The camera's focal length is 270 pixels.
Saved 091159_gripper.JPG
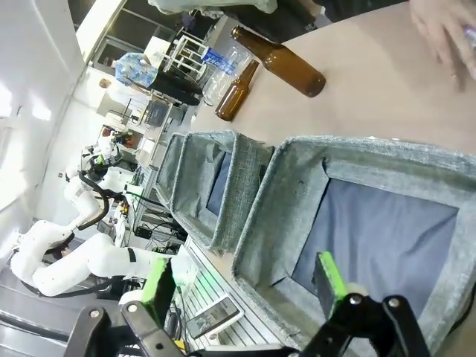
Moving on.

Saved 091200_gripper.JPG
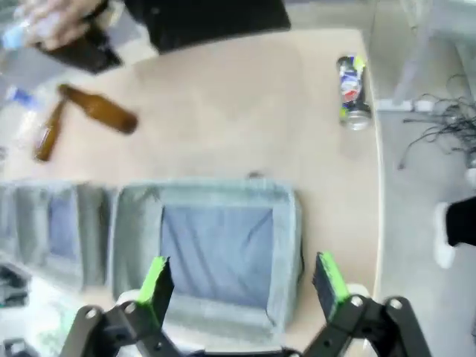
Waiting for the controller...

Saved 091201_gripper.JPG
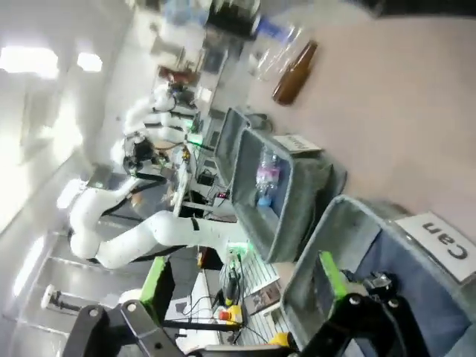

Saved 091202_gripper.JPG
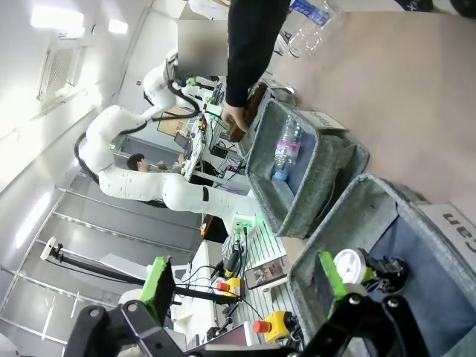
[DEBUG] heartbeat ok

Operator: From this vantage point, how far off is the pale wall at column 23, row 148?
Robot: The pale wall at column 23, row 148 sits about 238.1 cm away.
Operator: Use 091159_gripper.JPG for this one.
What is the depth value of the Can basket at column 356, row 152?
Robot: Around 28.6 cm.
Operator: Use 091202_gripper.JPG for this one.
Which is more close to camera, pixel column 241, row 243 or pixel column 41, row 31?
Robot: Pixel column 241, row 243, it seems.
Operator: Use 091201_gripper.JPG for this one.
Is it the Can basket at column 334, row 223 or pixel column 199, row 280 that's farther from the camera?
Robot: Pixel column 199, row 280 is farther.
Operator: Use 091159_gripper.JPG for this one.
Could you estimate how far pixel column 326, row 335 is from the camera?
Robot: 8.2 cm from the camera.
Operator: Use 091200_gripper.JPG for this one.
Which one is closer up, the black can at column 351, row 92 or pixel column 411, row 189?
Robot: The black can at column 351, row 92 is closer to the camera.
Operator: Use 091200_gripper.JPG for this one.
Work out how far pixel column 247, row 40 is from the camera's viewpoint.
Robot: Estimated at 48.5 cm.
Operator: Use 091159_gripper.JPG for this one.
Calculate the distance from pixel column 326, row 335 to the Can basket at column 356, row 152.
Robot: Somewhere around 24.6 cm.
